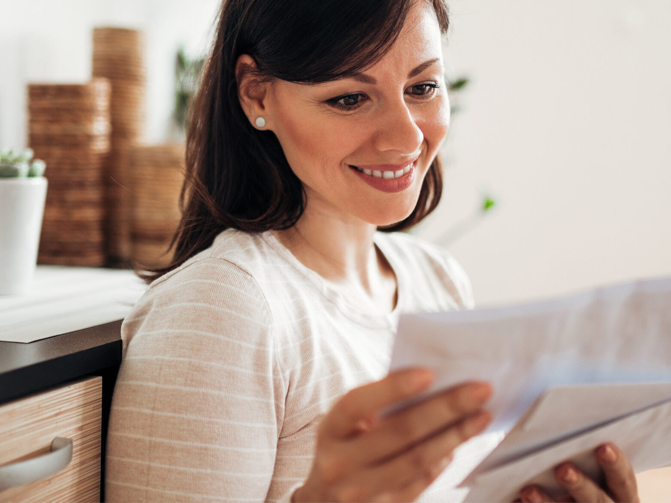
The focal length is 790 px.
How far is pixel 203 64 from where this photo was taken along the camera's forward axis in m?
1.05

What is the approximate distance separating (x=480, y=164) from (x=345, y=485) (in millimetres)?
2738

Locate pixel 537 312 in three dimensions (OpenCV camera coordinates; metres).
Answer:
(0.14, 0.04, 0.54)

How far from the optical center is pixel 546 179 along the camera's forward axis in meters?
3.15

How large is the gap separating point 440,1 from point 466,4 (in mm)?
2217

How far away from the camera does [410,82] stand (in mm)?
920

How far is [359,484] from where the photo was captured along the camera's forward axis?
58 centimetres

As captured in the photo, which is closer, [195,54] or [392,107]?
[392,107]

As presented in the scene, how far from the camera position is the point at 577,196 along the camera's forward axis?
3118 mm

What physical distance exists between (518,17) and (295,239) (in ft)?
7.89

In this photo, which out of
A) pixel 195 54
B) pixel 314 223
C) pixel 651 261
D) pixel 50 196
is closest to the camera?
pixel 314 223

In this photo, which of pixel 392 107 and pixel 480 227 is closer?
pixel 392 107

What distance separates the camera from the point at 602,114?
306 centimetres

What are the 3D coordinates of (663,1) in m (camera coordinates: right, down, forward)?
(1.21, -0.93, 2.93)

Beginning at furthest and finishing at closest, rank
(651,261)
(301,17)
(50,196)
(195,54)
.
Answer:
1. (651,261)
2. (195,54)
3. (50,196)
4. (301,17)

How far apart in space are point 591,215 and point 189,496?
265 cm

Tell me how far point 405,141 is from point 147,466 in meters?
0.45

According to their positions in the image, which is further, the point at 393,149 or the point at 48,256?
the point at 48,256

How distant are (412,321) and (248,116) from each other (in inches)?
21.4

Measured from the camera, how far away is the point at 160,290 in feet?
2.79

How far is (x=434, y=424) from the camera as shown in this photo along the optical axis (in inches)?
21.4

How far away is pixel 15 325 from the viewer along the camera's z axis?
2.91 ft

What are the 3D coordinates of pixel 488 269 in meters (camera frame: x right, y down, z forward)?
(0.63, 0.07, 3.25)
